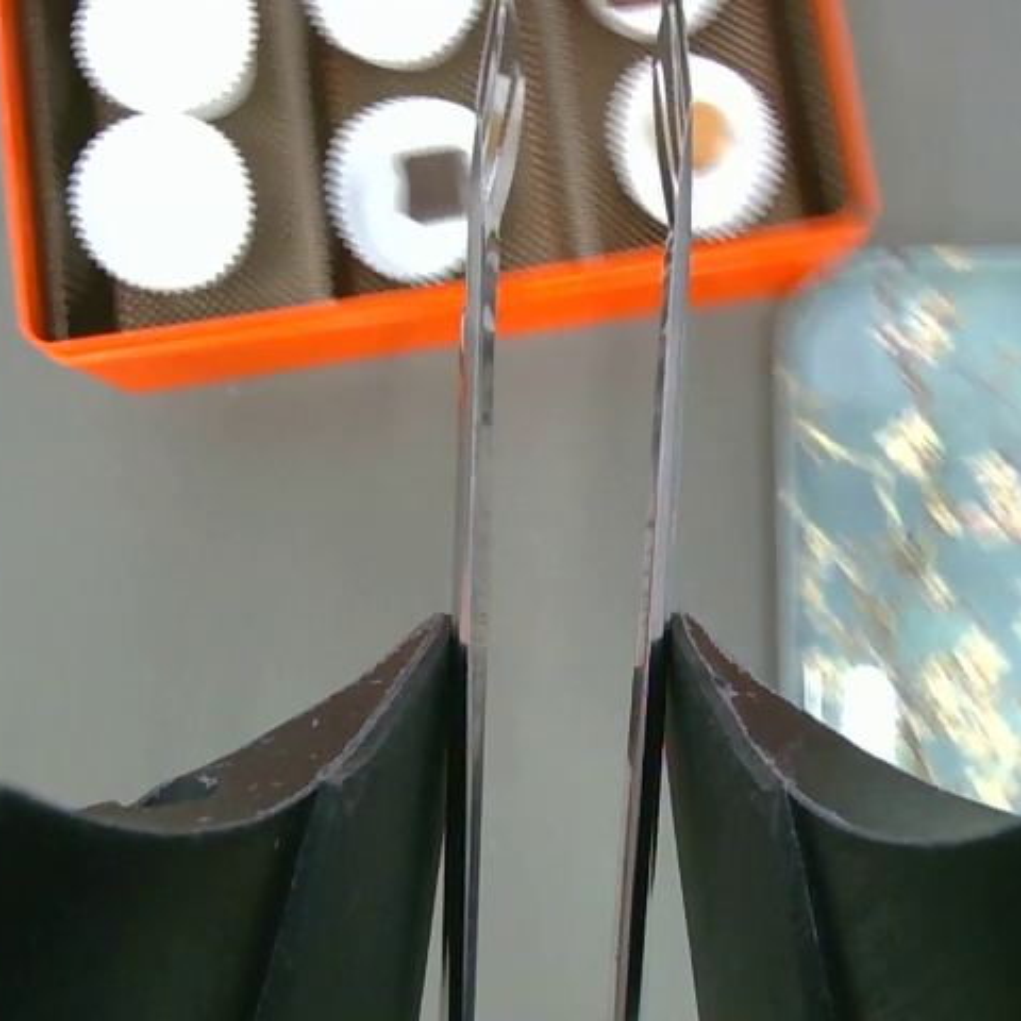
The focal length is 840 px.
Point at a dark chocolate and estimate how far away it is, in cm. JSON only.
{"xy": [432, 171], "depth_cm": 34.6}
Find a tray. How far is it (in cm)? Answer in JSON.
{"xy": [1017, 434], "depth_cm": 35.2}
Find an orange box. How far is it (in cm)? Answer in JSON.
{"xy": [766, 260], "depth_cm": 32.6}
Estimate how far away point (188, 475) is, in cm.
35.6
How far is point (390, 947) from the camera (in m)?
0.088
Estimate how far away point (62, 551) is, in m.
0.353
